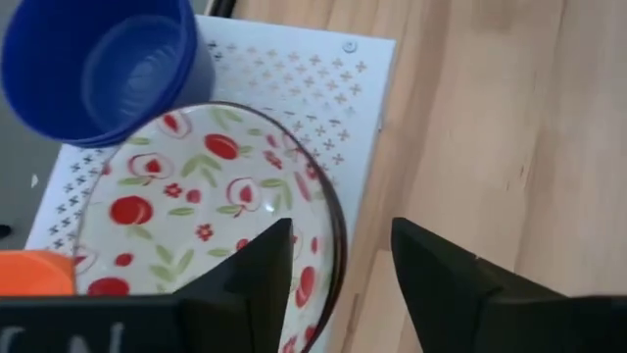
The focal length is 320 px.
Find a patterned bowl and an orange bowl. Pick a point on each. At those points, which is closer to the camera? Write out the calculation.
Patterned bowl: pixel (212, 173), depth ~ 14.8 cm
Orange bowl: pixel (37, 270), depth ~ 18.3 cm
Compare the depths: 14.8 < 18.3
Closer to the camera: patterned bowl
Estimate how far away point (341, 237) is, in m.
0.125
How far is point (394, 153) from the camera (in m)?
0.349
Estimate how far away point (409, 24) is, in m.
0.371
